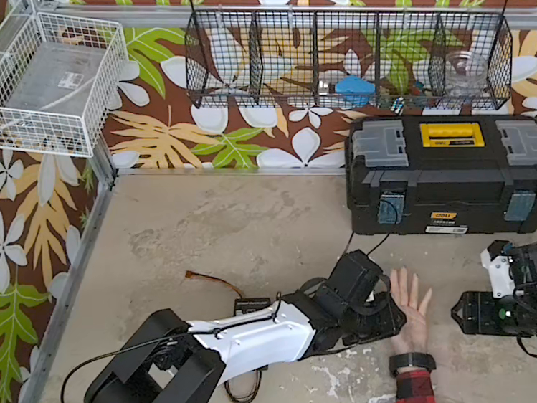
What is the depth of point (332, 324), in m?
0.697
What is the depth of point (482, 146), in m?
1.033
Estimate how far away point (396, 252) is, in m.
1.087
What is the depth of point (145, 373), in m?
0.539
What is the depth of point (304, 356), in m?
0.669
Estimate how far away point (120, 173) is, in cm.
125.1
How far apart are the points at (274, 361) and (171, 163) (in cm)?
78.2
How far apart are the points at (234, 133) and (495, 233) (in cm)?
61.7
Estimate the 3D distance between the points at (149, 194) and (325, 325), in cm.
71.8
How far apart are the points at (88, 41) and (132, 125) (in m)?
0.244
